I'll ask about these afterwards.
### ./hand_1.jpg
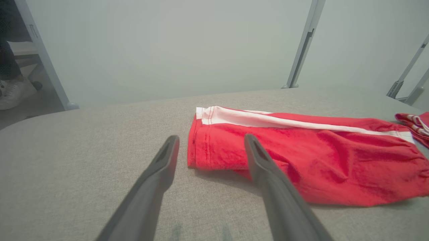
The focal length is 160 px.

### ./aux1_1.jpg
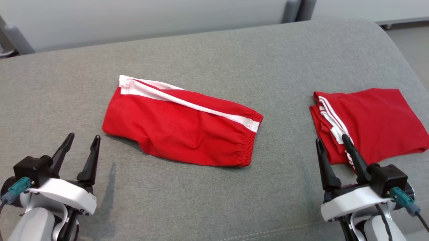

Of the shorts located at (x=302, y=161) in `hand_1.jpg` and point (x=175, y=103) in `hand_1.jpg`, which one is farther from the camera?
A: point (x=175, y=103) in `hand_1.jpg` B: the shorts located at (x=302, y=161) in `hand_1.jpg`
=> A
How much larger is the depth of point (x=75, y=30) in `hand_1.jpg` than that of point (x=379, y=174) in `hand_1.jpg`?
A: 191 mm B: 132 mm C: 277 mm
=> C
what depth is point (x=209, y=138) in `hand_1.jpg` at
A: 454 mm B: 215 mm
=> B
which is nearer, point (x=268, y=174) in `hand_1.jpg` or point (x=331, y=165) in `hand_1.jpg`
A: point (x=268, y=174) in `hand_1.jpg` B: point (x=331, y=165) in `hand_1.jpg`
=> A
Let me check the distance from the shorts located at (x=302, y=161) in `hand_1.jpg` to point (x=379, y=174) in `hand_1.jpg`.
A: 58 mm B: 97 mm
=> B
